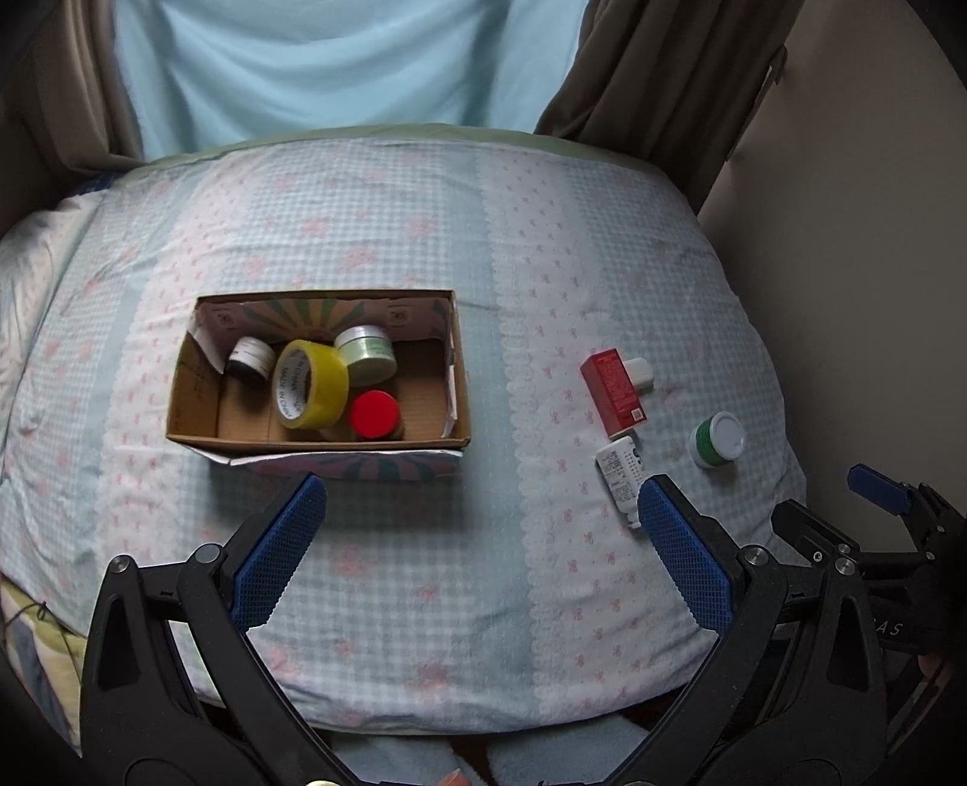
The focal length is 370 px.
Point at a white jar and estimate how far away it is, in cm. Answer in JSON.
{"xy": [364, 347], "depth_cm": 38.2}
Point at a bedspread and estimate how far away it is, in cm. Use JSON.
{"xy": [495, 596], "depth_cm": 34.6}
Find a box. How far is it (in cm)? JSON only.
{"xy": [219, 418], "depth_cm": 37.7}
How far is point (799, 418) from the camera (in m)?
0.588
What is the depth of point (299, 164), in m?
0.586
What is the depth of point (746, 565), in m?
0.062
